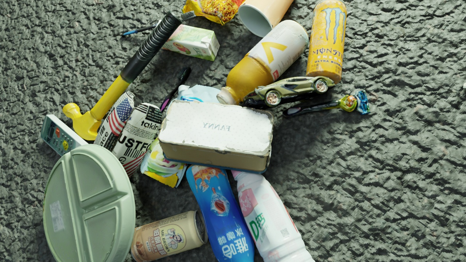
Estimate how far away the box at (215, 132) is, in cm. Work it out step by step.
Edge pixels: (160, 128), (271, 142)
Real size ≈ 17.3 cm
Size in the image = √((271 − 160)² + (142 − 128)²) = 112 px
Focal length ≈ 330 px
Depth = focal length × real size ÷ size in the image = 330 × 17.3 ÷ 112 = 51.0 cm
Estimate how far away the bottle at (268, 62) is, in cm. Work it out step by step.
Edge pixels: (222, 104), (302, 26)
Real size ≈ 19.3 cm
Size in the image = √((302 − 222)² + (104 − 26)²) = 112 px
Depth = focal length × real size ÷ size in the image = 330 × 19.3 ÷ 112 = 56.9 cm
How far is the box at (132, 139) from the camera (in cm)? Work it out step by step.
Edge pixels: (159, 107), (123, 167)
Real size ≈ 12.5 cm
Size in the image = √((159 − 123)² + (167 − 107)²) = 70 px
Depth = focal length × real size ÷ size in the image = 330 × 12.5 ÷ 70 = 58.9 cm
